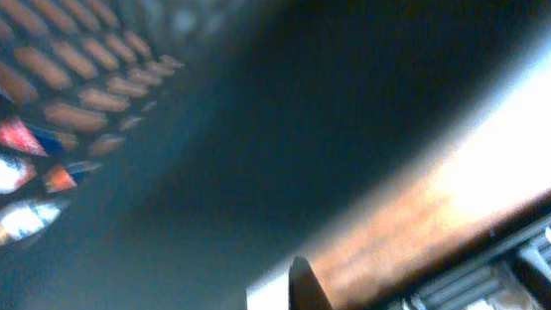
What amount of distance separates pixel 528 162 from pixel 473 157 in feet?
0.18

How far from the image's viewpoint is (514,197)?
0.32 m

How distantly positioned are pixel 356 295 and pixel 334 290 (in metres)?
0.03

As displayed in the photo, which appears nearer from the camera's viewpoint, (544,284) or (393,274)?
(544,284)

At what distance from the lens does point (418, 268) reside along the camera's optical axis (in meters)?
0.36

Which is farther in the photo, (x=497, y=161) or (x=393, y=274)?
(x=393, y=274)

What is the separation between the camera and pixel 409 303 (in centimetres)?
35.4

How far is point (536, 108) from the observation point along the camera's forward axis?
0.28 meters

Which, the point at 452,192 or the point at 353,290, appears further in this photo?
the point at 353,290

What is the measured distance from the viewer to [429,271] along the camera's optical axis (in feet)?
1.17

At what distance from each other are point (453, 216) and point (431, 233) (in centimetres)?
3.0

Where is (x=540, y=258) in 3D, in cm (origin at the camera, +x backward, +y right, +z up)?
(-31.3, 26.9, -10.5)

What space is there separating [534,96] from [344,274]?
0.26 metres

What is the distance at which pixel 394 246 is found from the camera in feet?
1.15

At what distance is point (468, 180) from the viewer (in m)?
0.31

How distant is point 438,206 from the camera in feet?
1.07

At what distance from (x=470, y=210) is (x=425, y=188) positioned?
0.182 ft

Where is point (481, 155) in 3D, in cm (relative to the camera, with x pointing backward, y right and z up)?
(-30.4, 19.9, 0.0)

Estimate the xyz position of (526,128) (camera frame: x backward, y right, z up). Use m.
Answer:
(-0.291, 0.234, 0.025)

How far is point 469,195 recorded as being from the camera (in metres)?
0.32

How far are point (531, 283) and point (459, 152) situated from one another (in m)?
0.14
